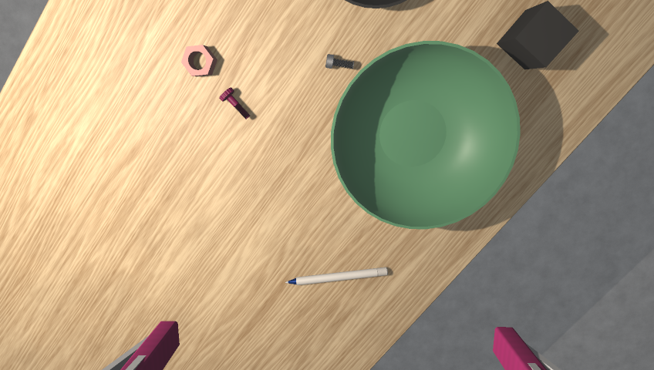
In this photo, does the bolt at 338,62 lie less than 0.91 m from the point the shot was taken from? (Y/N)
Y
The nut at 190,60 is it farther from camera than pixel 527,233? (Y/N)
N
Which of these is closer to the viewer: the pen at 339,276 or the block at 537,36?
Checking the pen at 339,276 against the block at 537,36, the one with less depth is the block.
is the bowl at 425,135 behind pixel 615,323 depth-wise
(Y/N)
N
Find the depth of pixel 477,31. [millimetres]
Seen from the camera, pixel 477,31 lies at a depth of 433 mm.
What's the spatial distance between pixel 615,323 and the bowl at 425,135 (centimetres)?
The estimated distance from the bowl at 425,135 to pixel 615,323 is 159.4 cm.
